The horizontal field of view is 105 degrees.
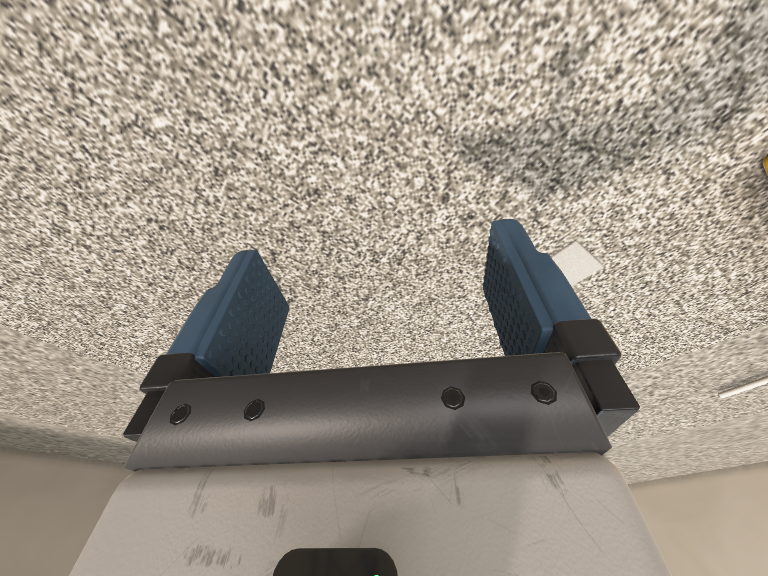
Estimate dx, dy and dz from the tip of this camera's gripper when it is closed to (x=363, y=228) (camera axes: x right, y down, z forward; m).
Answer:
(-0.031, -0.091, 0.357)

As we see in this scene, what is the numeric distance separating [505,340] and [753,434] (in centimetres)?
194.4

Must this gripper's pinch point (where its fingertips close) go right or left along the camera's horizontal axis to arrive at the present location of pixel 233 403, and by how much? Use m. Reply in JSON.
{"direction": "left", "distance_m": 0.031}

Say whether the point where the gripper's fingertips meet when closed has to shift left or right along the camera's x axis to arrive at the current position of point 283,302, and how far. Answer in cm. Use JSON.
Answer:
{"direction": "left", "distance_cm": 4.5}

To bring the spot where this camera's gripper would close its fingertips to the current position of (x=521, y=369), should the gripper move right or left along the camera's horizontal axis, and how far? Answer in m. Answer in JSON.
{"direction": "right", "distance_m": 0.032}

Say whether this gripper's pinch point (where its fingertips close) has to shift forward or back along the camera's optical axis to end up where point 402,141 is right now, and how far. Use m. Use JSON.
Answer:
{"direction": "forward", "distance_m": 0.259}

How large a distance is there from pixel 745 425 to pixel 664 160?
1440mm

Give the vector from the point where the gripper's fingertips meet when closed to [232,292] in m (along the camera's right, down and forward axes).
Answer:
(-0.051, 0.010, -0.026)

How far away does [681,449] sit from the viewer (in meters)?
1.362

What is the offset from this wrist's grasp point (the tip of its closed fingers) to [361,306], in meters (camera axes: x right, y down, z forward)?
(-0.045, 0.048, 0.499)

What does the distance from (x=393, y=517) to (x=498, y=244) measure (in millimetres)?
88

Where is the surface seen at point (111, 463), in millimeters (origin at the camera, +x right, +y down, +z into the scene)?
(-1387, 893, 1495)

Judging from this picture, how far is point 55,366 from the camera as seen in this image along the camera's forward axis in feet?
2.659

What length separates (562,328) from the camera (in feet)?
0.242

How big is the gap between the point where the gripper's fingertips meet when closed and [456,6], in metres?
0.331

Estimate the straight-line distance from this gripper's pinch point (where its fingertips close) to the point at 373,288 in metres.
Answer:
0.460

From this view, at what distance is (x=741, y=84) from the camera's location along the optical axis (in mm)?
345

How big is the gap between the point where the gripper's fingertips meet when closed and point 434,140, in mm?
326

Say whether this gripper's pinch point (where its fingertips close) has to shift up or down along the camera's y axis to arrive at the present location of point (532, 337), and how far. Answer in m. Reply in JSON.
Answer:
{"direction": "down", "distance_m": 0.022}

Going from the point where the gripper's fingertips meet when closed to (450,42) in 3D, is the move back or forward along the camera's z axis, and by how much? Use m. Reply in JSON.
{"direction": "forward", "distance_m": 0.186}
